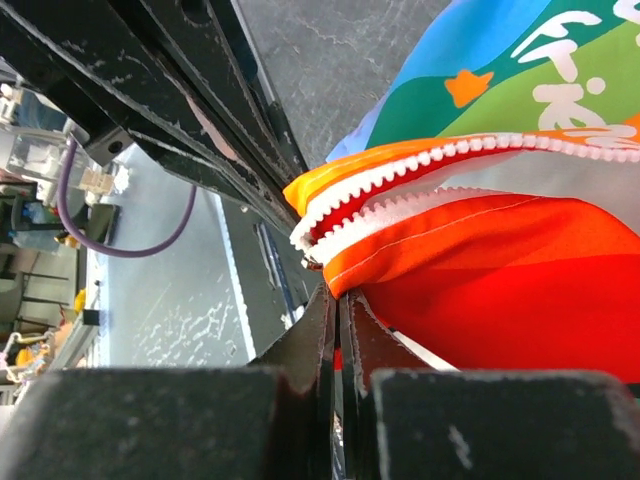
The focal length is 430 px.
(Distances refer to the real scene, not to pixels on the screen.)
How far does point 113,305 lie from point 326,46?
1.722 ft

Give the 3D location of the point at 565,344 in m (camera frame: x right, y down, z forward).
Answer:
(0.071, 0.030, 0.120)

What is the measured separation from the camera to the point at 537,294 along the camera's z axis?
0.407 ft

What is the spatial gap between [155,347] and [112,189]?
1.341 ft

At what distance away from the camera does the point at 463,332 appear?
0.429ft

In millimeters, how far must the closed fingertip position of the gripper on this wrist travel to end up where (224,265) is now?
304

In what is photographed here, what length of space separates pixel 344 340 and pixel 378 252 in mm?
37

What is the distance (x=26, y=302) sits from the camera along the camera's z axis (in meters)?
4.571

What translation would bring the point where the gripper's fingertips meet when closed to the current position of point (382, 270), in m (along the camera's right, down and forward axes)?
(0.012, -0.008, -0.023)

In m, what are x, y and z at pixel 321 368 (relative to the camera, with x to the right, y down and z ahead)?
(0.000, 0.023, 0.077)

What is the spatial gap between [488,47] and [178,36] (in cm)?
14.7

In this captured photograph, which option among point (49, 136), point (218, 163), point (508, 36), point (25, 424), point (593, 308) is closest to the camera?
point (25, 424)

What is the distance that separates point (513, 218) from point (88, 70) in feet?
0.415

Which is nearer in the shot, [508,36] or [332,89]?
[508,36]

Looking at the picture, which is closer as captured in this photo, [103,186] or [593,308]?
[593,308]

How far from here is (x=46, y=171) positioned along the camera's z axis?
79.3 cm

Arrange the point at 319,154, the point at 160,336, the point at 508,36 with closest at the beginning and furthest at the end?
1. the point at 508,36
2. the point at 319,154
3. the point at 160,336

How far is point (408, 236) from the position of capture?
0.409 feet

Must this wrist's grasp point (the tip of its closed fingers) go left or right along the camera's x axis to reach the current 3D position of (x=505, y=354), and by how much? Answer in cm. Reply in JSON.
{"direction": "right", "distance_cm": 4.9}

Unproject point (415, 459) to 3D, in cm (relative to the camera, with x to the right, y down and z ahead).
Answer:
(0.7, 1.5, 3.0)

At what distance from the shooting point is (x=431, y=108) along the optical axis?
0.204 m

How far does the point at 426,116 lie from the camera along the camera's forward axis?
0.667 ft

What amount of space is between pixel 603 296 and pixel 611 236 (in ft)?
0.057

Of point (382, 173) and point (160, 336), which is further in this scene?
point (160, 336)

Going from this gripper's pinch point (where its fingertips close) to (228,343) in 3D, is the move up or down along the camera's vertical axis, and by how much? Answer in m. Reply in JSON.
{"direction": "down", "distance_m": 0.077}

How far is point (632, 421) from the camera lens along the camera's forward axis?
0.100ft

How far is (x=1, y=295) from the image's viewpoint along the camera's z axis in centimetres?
452.0
